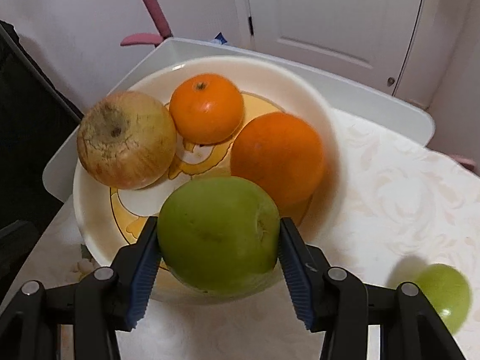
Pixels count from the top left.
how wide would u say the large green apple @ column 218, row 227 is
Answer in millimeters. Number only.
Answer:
49
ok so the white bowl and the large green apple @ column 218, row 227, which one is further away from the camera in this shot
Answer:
white bowl
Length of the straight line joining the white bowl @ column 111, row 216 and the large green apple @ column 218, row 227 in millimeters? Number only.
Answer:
124
